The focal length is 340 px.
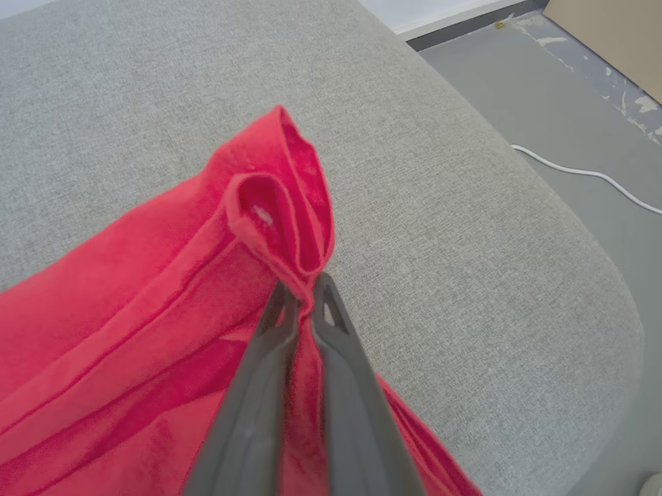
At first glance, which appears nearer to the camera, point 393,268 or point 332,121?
point 393,268

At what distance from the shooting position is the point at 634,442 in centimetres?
43.5

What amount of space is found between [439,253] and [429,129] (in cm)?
9.0

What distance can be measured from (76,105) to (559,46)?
991 millimetres

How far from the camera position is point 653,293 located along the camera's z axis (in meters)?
0.53

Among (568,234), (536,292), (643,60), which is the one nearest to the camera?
(536,292)

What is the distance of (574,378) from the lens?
0.549 feet

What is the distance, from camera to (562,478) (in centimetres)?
15.0

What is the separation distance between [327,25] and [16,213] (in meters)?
0.24

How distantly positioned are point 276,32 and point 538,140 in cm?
59.5

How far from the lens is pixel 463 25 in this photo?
0.79 metres

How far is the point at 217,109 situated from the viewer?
21.0 centimetres

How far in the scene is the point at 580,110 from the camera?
71.2 centimetres

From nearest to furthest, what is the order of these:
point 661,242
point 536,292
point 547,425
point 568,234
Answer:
point 547,425
point 536,292
point 568,234
point 661,242

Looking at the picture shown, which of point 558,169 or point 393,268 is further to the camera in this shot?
point 558,169

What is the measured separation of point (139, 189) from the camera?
0.18 metres

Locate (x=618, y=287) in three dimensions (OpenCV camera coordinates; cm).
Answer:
(16.4, 2.3, 19.4)

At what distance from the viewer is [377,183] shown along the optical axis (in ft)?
0.64

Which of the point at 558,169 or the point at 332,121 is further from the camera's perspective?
the point at 558,169

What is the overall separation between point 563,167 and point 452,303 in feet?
2.00

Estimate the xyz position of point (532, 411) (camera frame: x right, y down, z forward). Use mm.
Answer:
(96, 78, 158)

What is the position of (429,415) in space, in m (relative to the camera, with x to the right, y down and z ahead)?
(0.045, 0.076, 0.149)

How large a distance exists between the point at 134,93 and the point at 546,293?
26.9 centimetres
